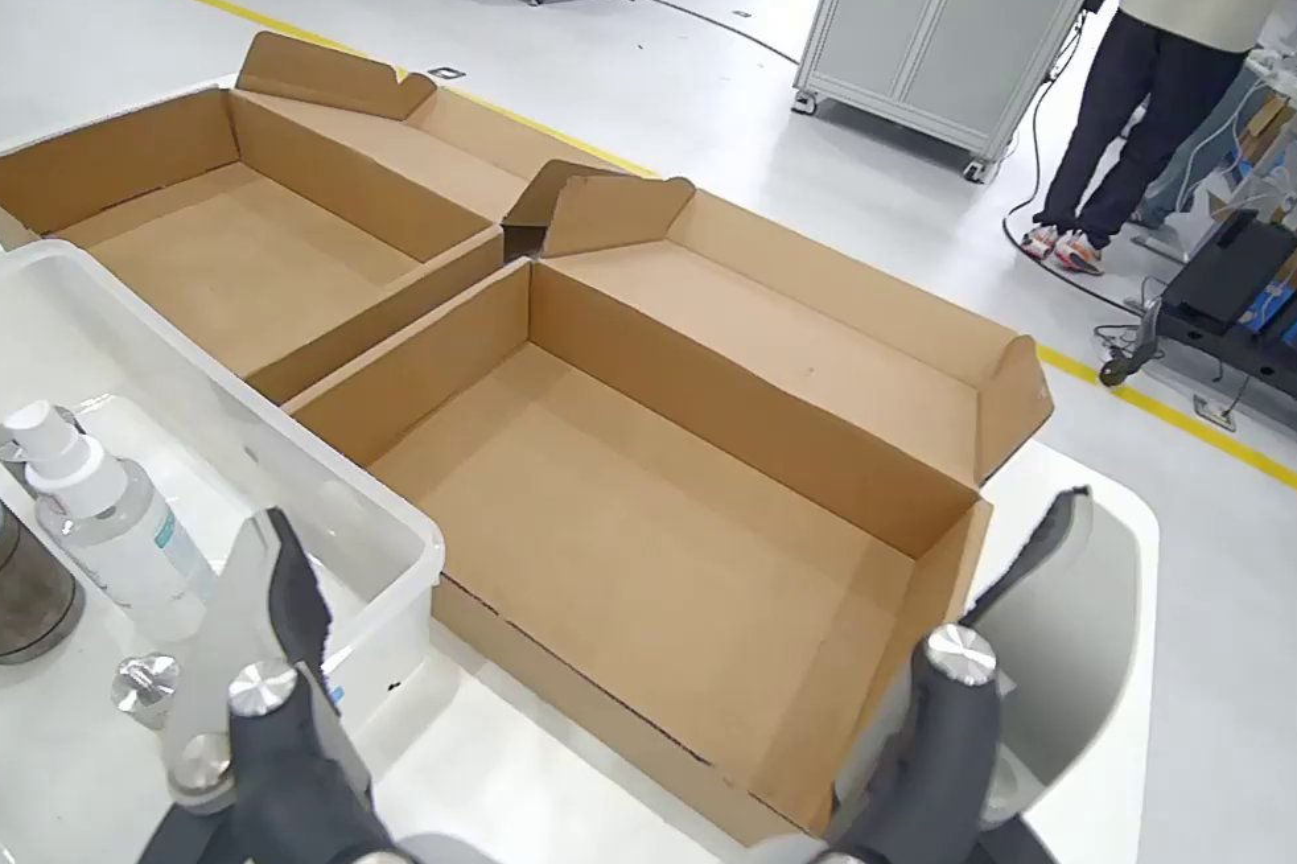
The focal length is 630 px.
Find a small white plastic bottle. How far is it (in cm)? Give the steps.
Pixel: (101, 506)
Opposite edges: (69, 555), (149, 478)
Span in the image = sqrt((149 - 69)^2 + (555 - 478)^2) = 111 px
Physical span ≈ 4.1 cm
Distance = focal length * physical span / span in the image = 630 * 4.1 / 111 = 23.3 cm
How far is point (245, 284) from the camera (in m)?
0.459
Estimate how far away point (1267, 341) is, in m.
1.569
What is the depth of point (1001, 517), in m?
0.445
